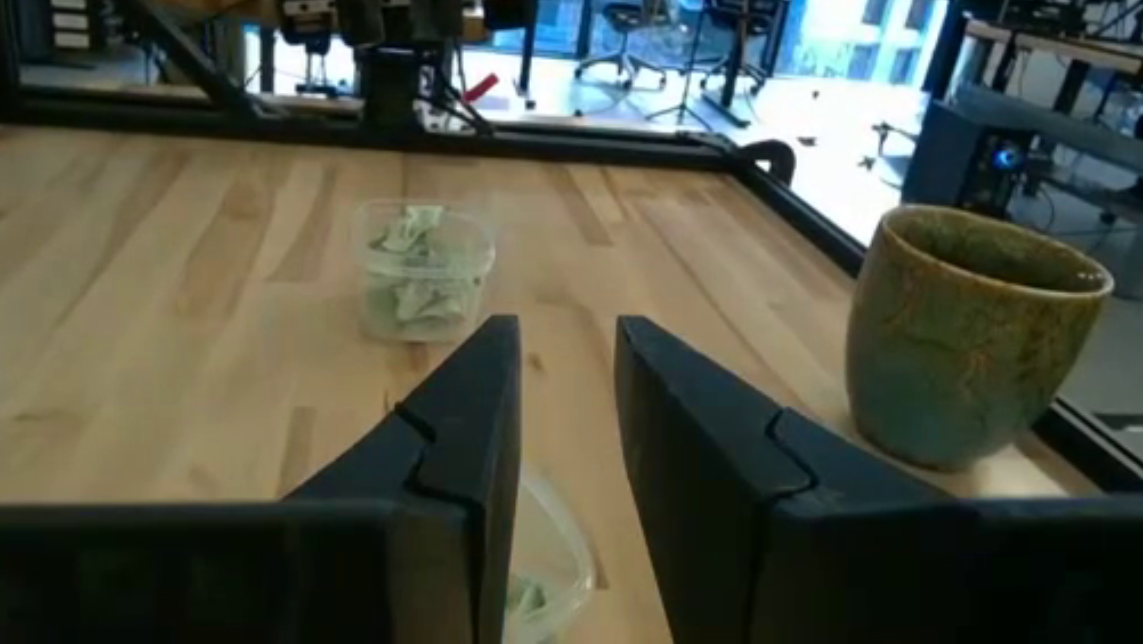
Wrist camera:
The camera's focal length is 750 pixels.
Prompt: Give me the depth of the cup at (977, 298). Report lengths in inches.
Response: 12.4

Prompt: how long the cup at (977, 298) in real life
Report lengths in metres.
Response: 0.131

